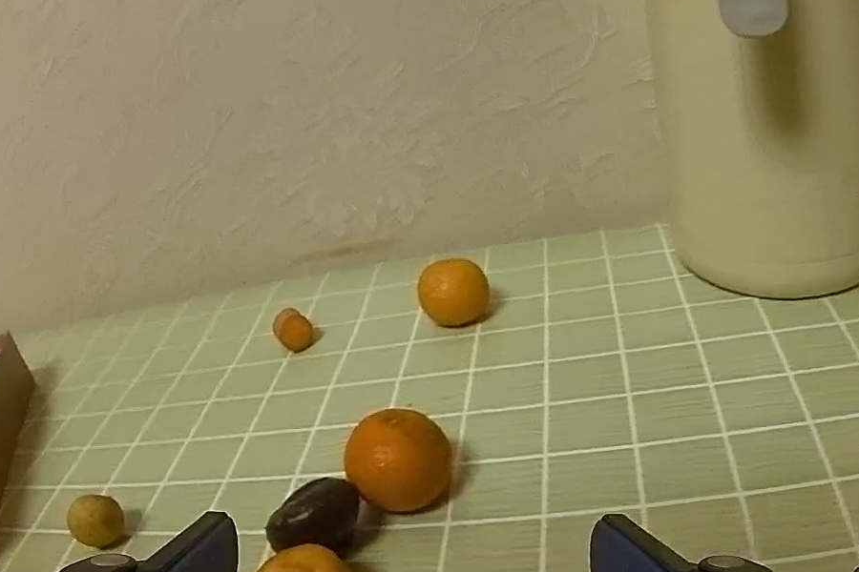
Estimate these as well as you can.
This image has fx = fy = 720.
### Seen from the camera, does reaching the cream thermos jug from its right put the hand between the small orange fruit seen at (396, 450) and the cream thermos jug?
A) no
B) yes
A) no

### Seen from the camera, does reaching the small orange fruit seen at (396, 450) from its left put the hand between the cream thermos jug and the small orange fruit seen at (396, 450)?
A) yes
B) no
B) no

### If the items were numbered upward starting from the bottom of the picture, which of the small orange fruit seen at (396, 450) or the cream thermos jug gets the smaller number?
A) the small orange fruit
B) the cream thermos jug
A) the small orange fruit

